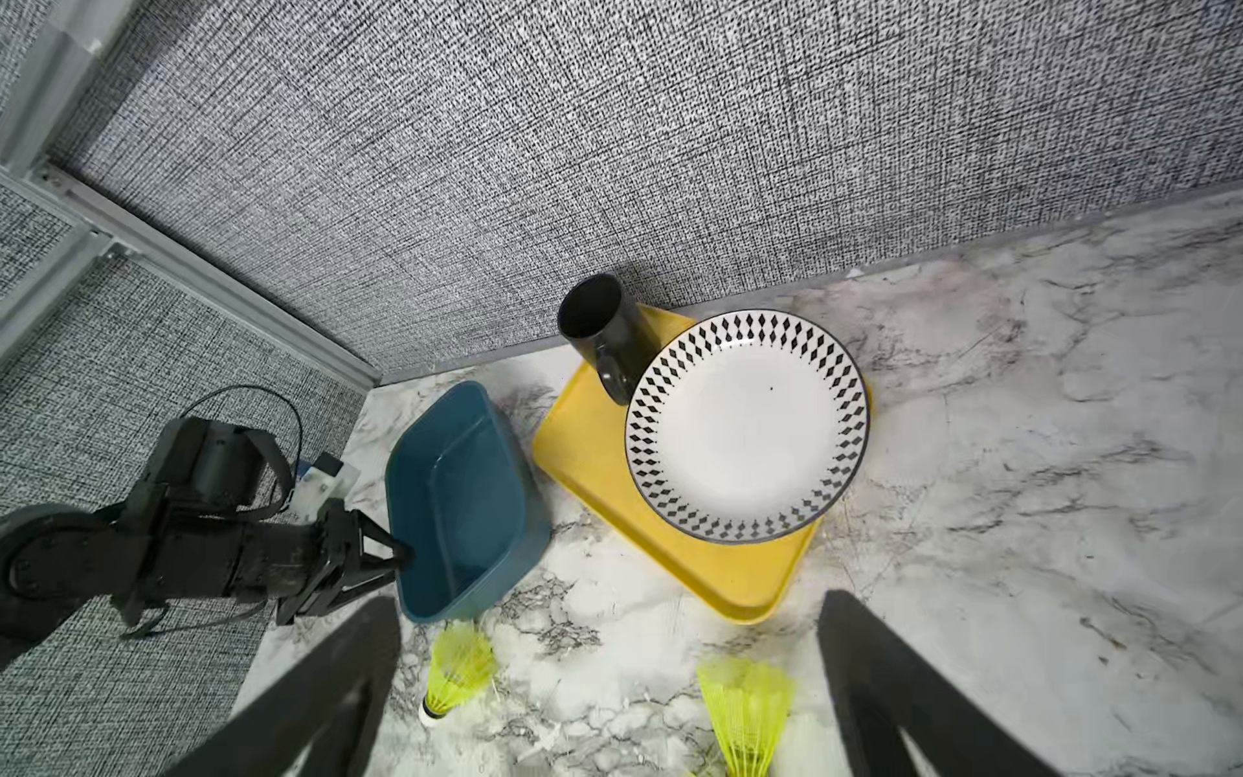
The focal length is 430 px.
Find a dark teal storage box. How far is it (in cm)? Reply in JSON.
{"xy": [463, 497], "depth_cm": 54.9}
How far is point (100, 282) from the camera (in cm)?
57.0
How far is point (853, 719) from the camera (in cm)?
8.4
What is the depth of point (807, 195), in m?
0.41
